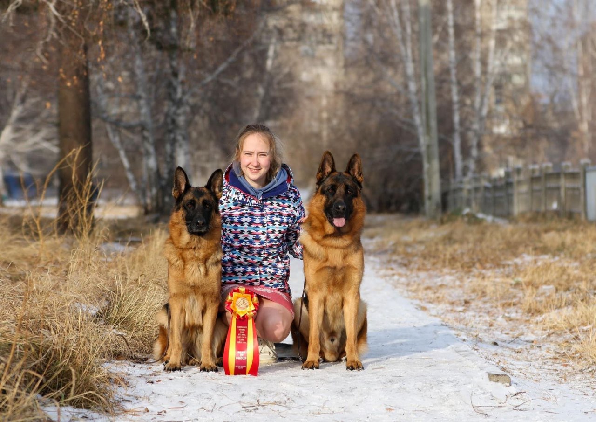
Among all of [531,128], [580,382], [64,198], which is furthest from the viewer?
[531,128]

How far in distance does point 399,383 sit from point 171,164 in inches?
545

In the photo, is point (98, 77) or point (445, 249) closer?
point (445, 249)

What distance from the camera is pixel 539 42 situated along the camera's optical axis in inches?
1108

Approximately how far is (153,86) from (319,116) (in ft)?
53.2

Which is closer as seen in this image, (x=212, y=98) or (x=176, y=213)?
(x=176, y=213)

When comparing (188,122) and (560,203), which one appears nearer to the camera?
(560,203)

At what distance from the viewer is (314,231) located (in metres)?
5.13

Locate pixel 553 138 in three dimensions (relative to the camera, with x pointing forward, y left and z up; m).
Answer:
(24.36, -9.48, 2.68)

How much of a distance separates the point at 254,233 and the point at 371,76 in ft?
72.2

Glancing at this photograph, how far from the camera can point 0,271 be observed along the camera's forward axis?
20.4 feet

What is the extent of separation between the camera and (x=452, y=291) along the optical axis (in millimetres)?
8914

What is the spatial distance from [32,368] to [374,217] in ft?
70.9

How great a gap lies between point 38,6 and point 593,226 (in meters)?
10.2

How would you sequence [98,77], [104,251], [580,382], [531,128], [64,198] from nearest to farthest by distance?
[580,382], [104,251], [64,198], [98,77], [531,128]

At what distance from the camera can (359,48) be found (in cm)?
2334

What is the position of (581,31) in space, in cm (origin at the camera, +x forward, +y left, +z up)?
(3106, -1343, 848)

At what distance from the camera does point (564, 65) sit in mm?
30500

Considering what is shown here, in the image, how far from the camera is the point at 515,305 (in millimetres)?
7602

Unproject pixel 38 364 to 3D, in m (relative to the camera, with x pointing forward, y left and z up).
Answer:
(3.65, 1.44, -0.85)

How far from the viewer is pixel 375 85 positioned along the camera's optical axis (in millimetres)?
24312

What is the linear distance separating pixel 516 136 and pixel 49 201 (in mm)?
25030

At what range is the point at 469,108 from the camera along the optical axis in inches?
971
